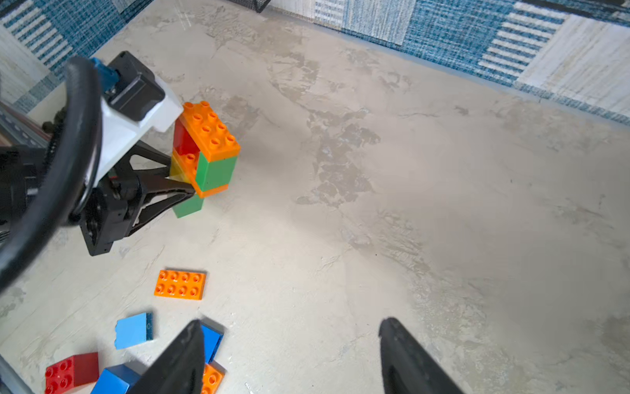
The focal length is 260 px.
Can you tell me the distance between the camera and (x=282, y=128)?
45.4 centimetres

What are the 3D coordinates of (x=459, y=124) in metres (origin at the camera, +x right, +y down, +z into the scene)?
(0.238, -0.113, 0.458)

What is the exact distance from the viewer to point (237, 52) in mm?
528

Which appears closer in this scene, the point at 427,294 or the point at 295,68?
the point at 427,294

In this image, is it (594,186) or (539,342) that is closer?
(539,342)

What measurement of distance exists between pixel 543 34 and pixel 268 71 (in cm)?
45.2

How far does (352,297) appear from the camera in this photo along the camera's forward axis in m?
0.35

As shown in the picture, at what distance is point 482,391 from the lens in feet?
1.05

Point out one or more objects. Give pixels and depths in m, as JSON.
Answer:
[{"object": "assembly", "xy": [207, 151], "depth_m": 0.230}]

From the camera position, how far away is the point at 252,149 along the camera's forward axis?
0.44 metres

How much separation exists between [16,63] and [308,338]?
743mm

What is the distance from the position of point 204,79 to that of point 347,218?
0.38 meters

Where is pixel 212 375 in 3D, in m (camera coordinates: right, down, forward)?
(-0.123, 0.196, 0.307)

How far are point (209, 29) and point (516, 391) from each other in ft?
2.48

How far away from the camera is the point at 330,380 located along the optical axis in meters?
0.32

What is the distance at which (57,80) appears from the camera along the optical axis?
0.54 m

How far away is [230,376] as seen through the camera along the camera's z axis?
1.044 feet

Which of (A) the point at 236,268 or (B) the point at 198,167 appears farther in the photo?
(A) the point at 236,268
